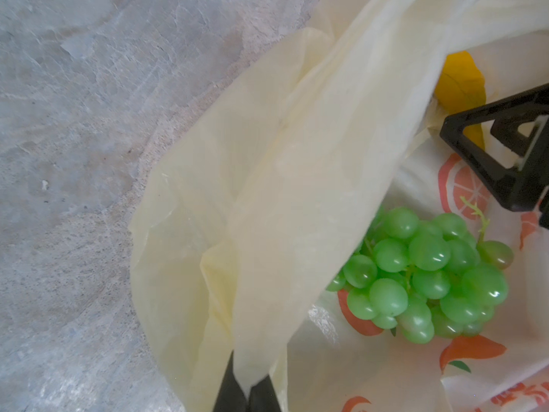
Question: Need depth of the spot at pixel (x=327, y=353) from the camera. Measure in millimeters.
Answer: 166

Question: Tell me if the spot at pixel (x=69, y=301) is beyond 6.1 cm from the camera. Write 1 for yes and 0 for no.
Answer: 1

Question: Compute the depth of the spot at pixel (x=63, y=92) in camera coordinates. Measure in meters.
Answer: 0.130

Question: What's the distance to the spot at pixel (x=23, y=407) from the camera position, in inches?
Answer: 4.2

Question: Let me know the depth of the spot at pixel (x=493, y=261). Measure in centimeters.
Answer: 16.5

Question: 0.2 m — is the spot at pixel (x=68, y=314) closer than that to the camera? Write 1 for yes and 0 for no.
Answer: 1

